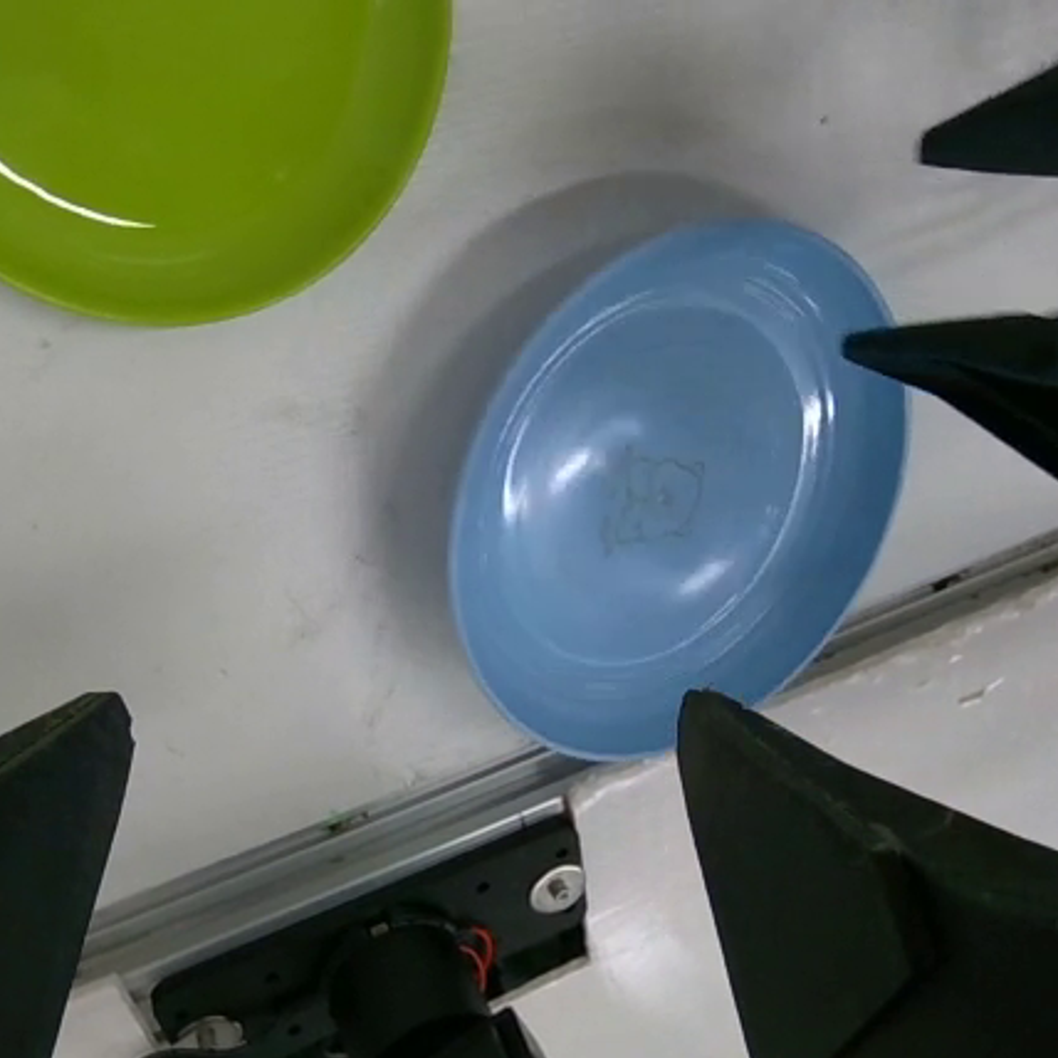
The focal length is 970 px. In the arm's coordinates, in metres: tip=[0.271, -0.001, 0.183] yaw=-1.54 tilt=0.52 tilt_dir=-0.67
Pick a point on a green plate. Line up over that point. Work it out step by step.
Green plate: at (166, 161)
Spot straight below the gripper: (217, 406)
Offset right in the picture ≈ -0.007 m
Offset up in the picture ≈ 0.068 m
Picture right, in the arm's axes = (cos(yaw), sin(yaw)) = (cos(-1.54), sin(-1.54)) = (0.031, -1.000)
Picture up, in the arm's axes = (-sin(yaw), cos(yaw)) = (1.000, 0.031)
Move = offset right * picture right + offset up * picture up = -0.007 * (0.031, -1.000) + 0.068 * (1.000, 0.031) = (0.068, 0.009) m
New position = tip + move = (0.271, -0.001) + (0.068, 0.009) = (0.339, 0.008) m
Length of the move = sqrt(0.068^2 + 0.009^2) = 0.069 m
Lined up to begin with (within 0.02 m)? 0.069 >= 0.02, so no
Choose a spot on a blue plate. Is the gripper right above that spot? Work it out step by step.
Blue plate: at (683, 475)
Spot straight below the gripper: (217, 406)
Offset right in the picture ≈ 0.169 m
Offset up in the picture ≈ -0.046 m
Picture right, in the arm's axes = (cos(yaw), sin(yaw)) = (cos(-1.54), sin(-1.54)) = (0.031, -1.000)
Picture up, in the arm's axes = (-sin(yaw), cos(yaw)) = (1.000, 0.031)
Move = offset right * picture right + offset up * picture up = 0.169 * (0.031, -1.000) + (-0.046) * (1.000, 0.031) = (-0.041, -0.170) m
New position = tip + move = (0.271, -0.001) + (-0.041, -0.170) = (0.230, -0.171) m
Length of the move = sqrt((-0.041)^2 + (-0.170)^2) = 0.175 m
Lined up (within 0.02 m)? 0.175 >= 0.02, so no
